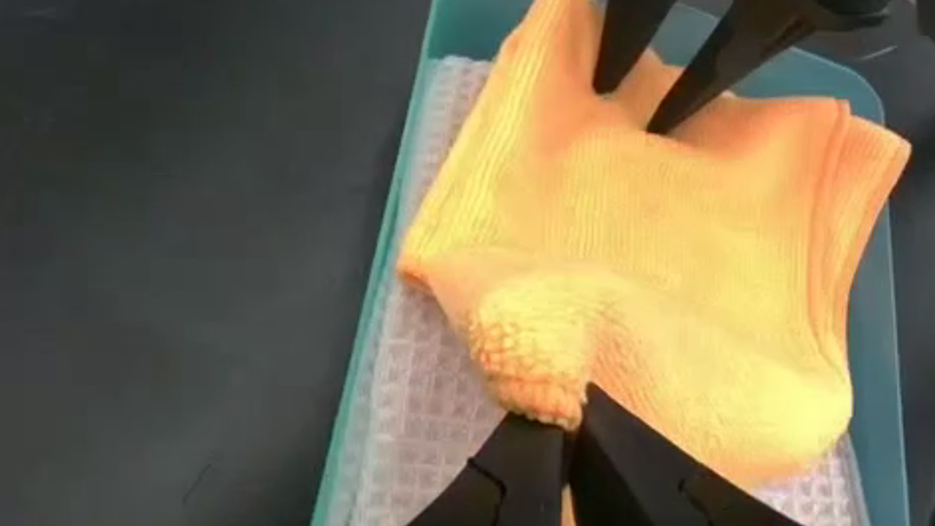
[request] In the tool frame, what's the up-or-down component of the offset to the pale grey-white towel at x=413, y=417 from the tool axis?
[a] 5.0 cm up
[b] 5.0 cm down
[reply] b
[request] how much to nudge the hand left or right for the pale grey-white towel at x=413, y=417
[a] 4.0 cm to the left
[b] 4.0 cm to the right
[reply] a
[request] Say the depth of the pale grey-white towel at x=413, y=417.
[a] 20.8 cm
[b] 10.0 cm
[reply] a
